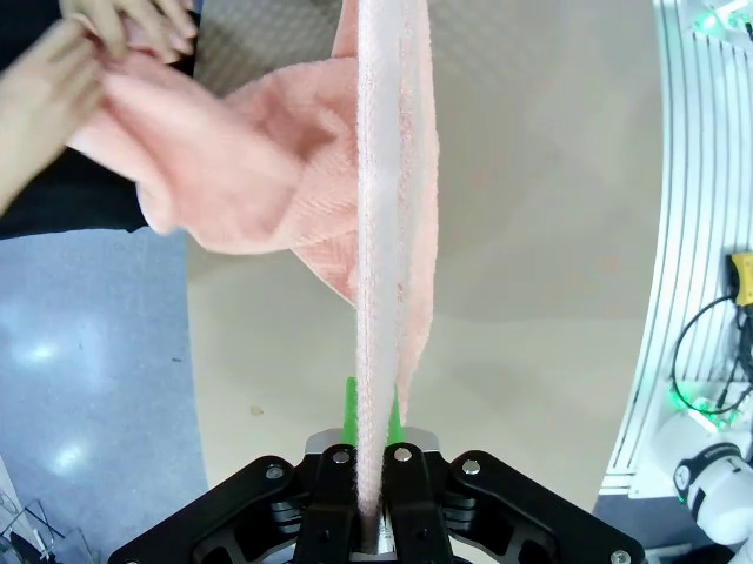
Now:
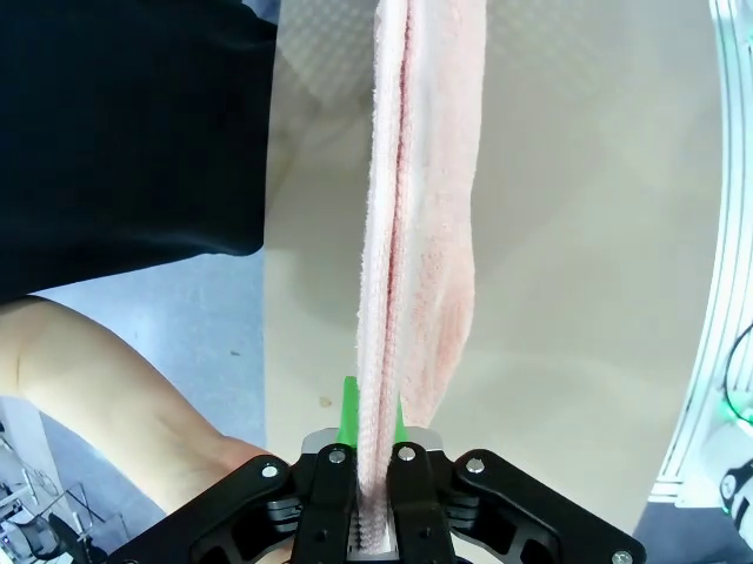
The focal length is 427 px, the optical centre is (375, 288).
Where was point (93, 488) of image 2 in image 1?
[50, 503]
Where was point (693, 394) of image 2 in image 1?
[640, 386]
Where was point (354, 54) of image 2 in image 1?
[274, 50]
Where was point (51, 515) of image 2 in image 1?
[12, 533]
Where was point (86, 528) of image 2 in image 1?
[48, 545]
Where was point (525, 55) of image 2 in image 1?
[451, 45]
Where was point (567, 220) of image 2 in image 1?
[496, 215]
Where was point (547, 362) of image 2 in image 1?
[481, 362]
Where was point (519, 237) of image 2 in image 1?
[445, 235]
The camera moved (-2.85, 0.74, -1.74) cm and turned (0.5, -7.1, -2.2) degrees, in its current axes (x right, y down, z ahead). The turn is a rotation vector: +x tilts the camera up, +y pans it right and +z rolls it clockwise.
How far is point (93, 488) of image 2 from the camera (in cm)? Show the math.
In image 1: (50, 503)
Lens distortion: too large to triangulate
Estimated depth ≈ 233.2 cm
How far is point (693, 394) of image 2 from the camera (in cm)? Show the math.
In image 1: (640, 386)
Lens distortion: too large to triangulate
Estimated depth ≈ 55.6 cm
